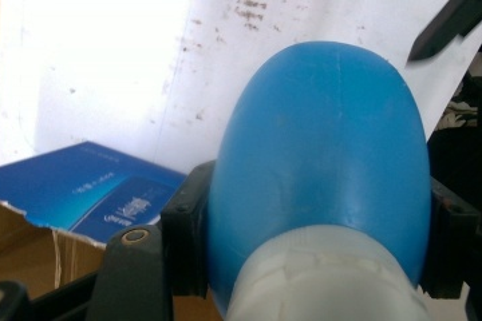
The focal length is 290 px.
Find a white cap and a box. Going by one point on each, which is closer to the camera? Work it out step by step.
White cap: pixel (323, 274), depth ≈ 5.1 cm
Box: pixel (83, 190), depth ≈ 26.3 cm
Compare the depths: 5.1 < 26.3
Closer: white cap
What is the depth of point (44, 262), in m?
0.293
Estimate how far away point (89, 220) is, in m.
0.231
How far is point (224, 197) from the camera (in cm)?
7.6
